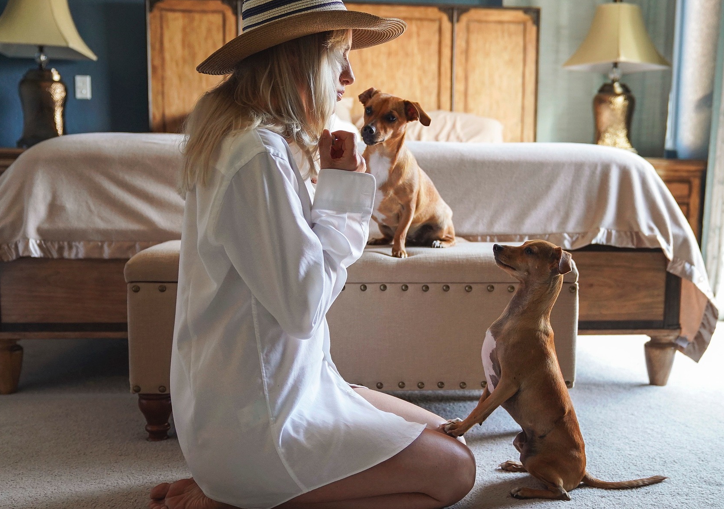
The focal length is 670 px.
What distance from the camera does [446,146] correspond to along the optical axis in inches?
91.1

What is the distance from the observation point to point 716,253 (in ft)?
11.2

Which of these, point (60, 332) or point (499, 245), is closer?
point (499, 245)

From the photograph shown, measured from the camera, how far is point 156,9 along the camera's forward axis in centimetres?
419

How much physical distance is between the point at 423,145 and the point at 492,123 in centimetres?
209

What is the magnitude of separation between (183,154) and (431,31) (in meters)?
3.50

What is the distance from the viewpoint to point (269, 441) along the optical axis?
1164mm

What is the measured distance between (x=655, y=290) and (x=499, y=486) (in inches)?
43.1

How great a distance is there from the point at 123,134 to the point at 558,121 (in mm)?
3177

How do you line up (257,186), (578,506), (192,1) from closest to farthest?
(257,186), (578,506), (192,1)

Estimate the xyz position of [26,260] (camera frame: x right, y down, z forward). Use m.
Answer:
(-1.06, 0.02, 2.11)

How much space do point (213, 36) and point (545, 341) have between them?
349cm

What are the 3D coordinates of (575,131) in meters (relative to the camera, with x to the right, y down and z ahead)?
(1.47, -0.85, 4.63)

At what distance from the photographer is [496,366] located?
145 centimetres

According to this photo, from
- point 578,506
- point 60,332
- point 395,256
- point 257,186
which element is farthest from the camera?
point 60,332

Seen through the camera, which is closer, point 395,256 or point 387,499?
point 387,499

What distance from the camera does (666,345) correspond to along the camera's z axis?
2.27 metres

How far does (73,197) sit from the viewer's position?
2125 mm

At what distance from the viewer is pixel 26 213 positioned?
6.80ft

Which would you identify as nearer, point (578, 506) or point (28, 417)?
point (578, 506)

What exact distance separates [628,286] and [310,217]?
1.42m

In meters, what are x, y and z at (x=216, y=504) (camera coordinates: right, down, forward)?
(-0.28, 0.49, 1.29)

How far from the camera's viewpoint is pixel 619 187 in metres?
2.23
